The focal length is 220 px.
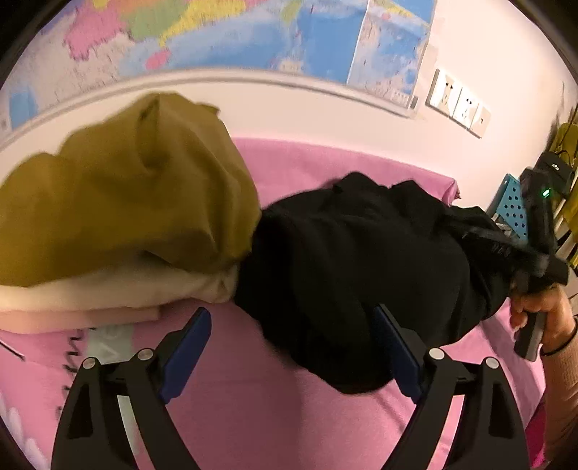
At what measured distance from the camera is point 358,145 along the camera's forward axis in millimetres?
342

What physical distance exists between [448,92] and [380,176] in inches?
9.64

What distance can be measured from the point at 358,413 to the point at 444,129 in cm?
50.8

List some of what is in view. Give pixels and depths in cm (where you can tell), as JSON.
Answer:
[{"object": "pink sheet", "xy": [253, 398], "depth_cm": 13.4}, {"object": "blue perforated crate", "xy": [511, 206]}, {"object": "white wall", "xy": [289, 109], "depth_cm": 27.4}, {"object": "large coloured map", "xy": [217, 36]}, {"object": "black garment", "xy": [361, 260]}]

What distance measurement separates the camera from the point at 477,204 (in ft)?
1.83

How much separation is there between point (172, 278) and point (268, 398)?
109 millimetres

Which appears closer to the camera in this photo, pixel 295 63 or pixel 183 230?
pixel 183 230

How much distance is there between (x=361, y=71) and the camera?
0.24 metres

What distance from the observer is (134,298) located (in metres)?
0.12

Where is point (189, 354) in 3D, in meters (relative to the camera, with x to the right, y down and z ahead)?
(-0.044, 0.046, 0.082)

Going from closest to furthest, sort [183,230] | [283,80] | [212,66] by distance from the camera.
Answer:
[183,230]
[212,66]
[283,80]

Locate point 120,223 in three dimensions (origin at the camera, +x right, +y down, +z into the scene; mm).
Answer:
(-94, -14, 96)

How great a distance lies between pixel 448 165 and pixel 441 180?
49 mm

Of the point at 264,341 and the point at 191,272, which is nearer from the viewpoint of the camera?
the point at 191,272

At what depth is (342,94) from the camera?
0.27 m

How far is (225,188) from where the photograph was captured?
0.15 metres

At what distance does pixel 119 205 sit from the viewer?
0.10m

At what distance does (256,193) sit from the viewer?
18.5cm
